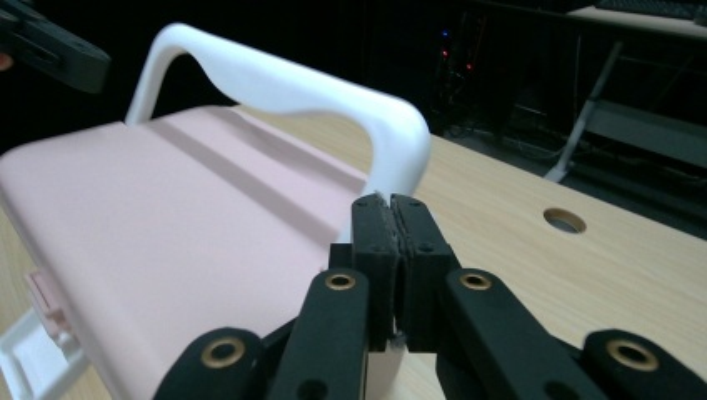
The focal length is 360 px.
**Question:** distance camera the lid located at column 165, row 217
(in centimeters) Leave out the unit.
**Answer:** 17.7

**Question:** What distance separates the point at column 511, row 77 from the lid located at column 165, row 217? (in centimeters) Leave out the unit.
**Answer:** 217.5

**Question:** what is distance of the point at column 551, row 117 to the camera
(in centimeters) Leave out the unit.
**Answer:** 213.9

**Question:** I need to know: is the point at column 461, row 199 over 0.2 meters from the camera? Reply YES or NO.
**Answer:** YES

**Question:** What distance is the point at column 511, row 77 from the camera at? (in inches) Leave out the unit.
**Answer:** 78.7

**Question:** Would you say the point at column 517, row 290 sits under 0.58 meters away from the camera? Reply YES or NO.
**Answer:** YES

